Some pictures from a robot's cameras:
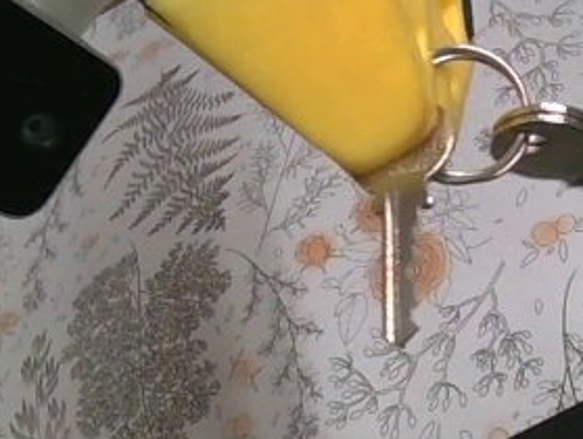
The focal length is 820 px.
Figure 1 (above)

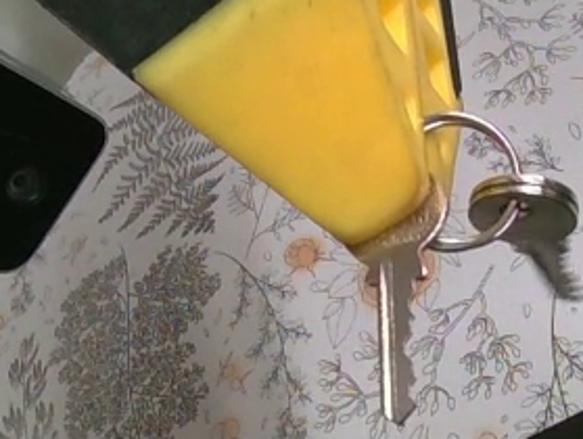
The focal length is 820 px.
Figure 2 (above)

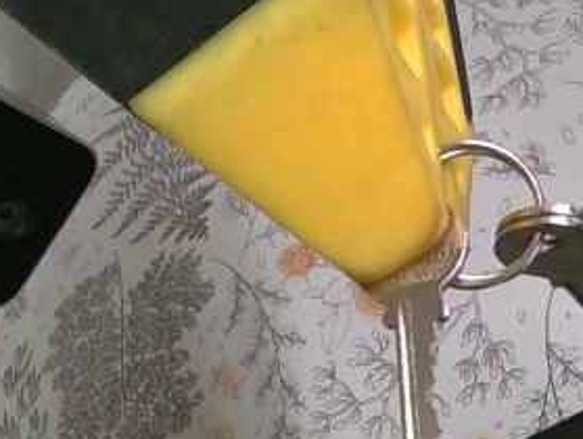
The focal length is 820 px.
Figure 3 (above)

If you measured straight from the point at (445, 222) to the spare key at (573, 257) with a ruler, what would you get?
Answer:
The point at (445, 222) and the spare key at (573, 257) are 19 mm apart.
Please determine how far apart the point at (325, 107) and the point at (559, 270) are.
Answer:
The vector from the point at (325, 107) to the point at (559, 270) has a length of 40 mm.
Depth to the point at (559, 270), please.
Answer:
The camera sees the point at (559, 270) at a depth of 110 mm.
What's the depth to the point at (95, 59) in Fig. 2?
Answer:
Along the camera's viewing axis, the point at (95, 59) in Fig. 2 is 618 mm out.
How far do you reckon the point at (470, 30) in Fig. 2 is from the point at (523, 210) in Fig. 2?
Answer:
The distance from the point at (470, 30) in Fig. 2 to the point at (523, 210) in Fig. 2 is 342 mm.
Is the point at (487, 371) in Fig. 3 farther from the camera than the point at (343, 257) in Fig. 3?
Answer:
yes
